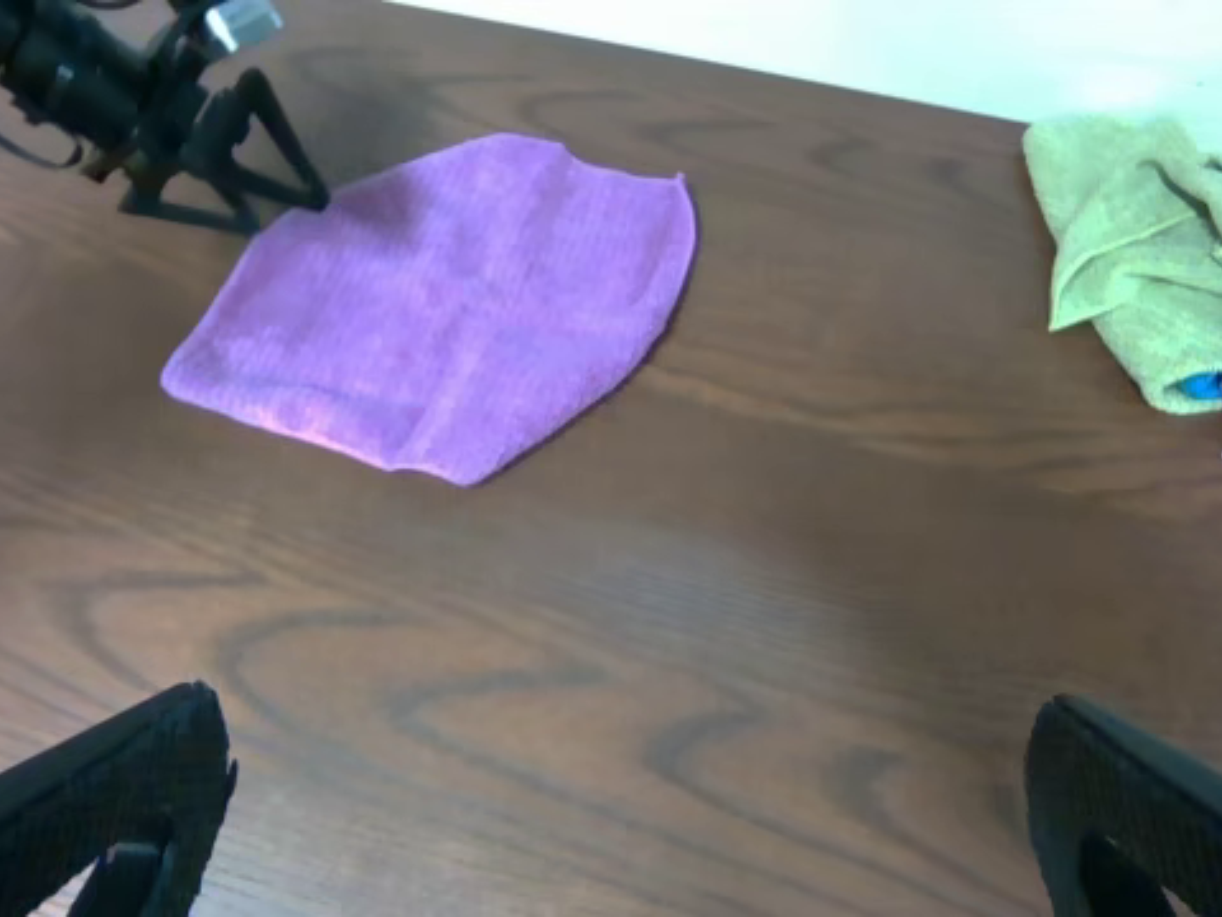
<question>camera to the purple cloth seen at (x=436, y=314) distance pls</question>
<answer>Maybe 550 mm.</answer>
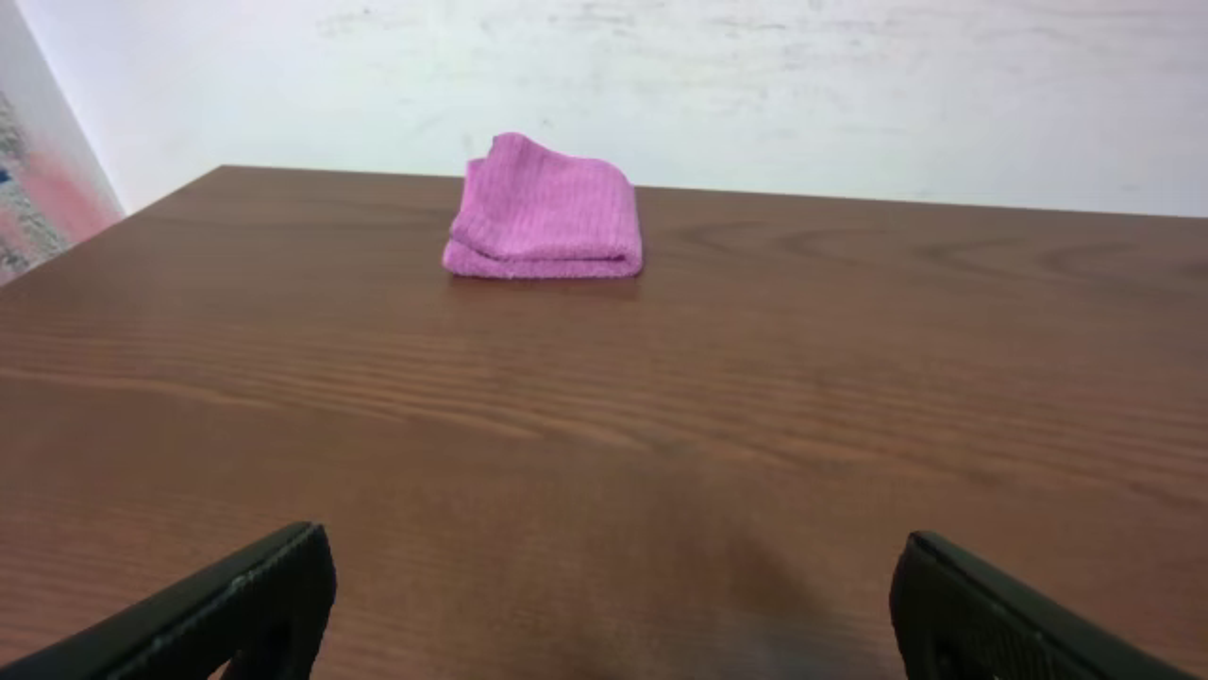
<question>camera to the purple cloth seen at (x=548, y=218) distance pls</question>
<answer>Maybe 494 mm.</answer>
